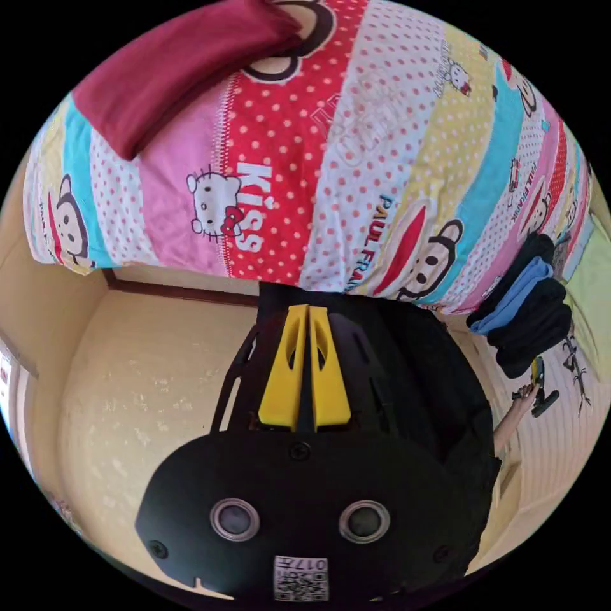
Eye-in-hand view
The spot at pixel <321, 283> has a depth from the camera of 36.0 cm.
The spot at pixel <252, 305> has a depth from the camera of 119.1 cm.
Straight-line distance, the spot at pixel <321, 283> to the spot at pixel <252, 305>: 92.8 cm.
